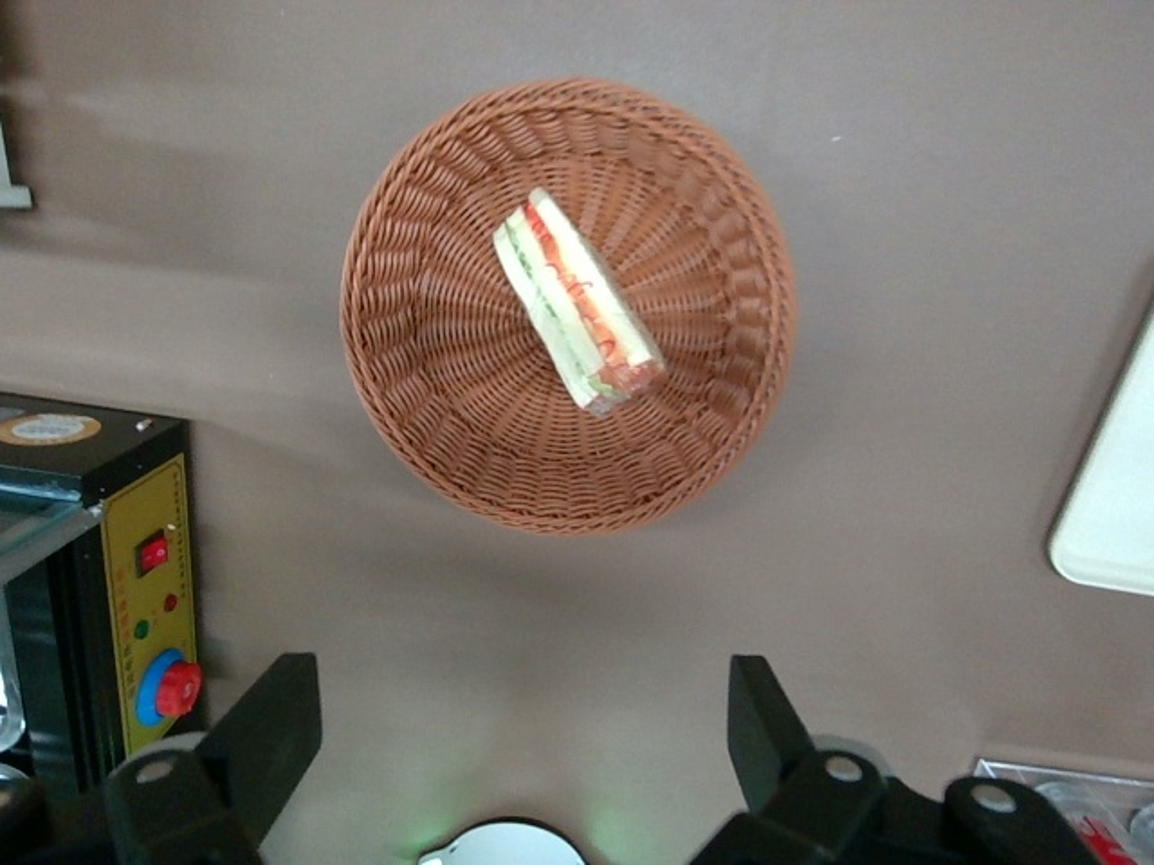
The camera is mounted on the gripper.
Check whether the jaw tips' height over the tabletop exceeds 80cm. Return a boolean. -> false
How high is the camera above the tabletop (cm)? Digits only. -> 50.2
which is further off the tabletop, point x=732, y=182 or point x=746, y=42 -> point x=732, y=182
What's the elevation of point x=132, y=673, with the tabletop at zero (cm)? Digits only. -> 9.8
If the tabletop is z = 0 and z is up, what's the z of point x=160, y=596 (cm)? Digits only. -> 6.0
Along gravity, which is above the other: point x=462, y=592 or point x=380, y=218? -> point x=380, y=218
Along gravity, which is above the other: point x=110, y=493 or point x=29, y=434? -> point x=110, y=493
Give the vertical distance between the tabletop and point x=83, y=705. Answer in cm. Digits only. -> 12.9
